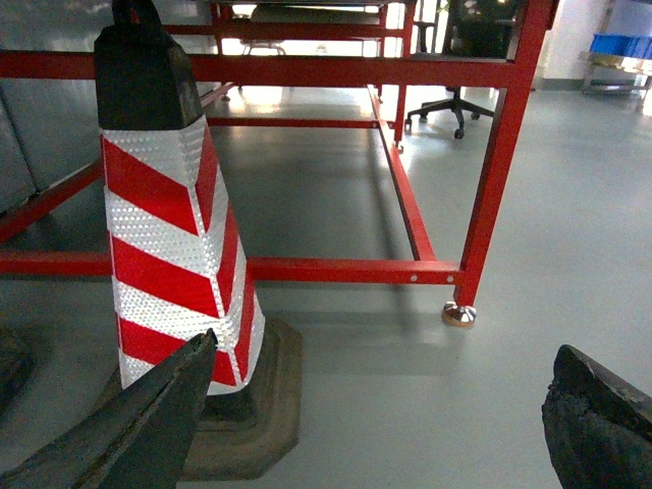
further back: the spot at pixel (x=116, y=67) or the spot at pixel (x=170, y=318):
spot at pixel (x=170, y=318)
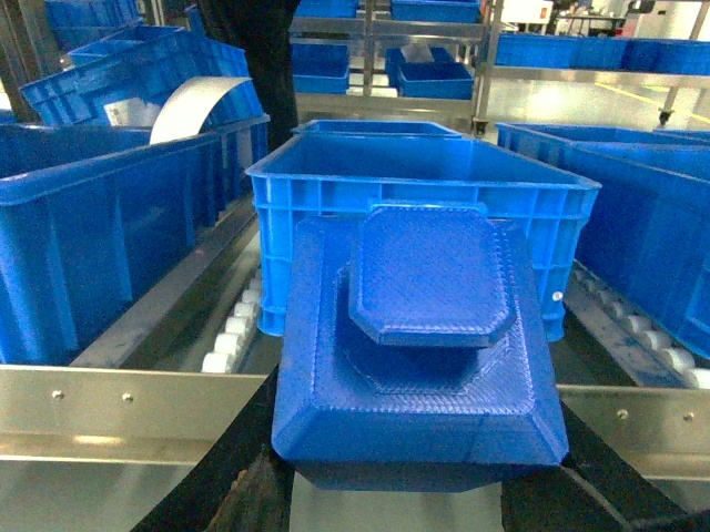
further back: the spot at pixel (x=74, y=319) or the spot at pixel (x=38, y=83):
spot at pixel (x=38, y=83)
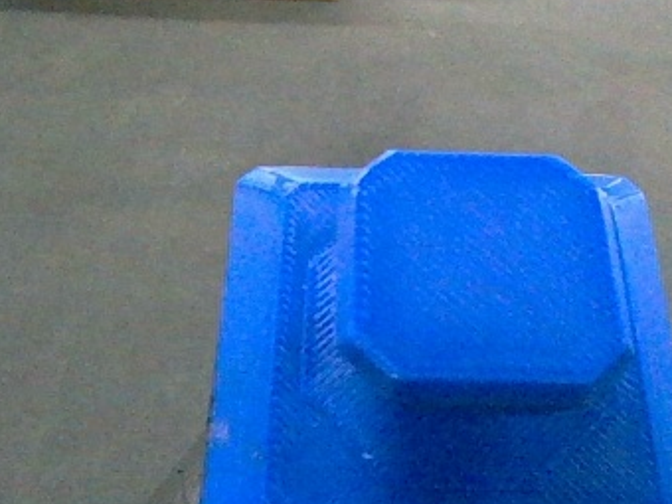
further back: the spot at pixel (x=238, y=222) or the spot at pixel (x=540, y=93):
spot at pixel (x=540, y=93)
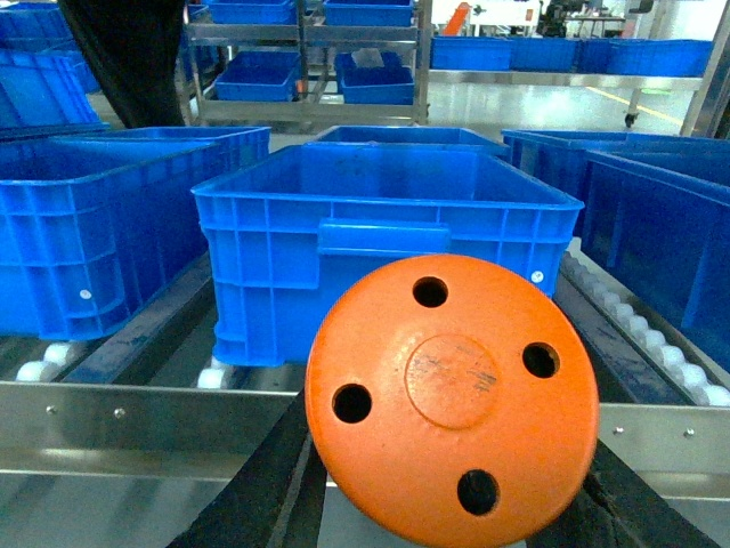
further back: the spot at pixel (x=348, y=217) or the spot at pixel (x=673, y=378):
spot at pixel (x=673, y=378)
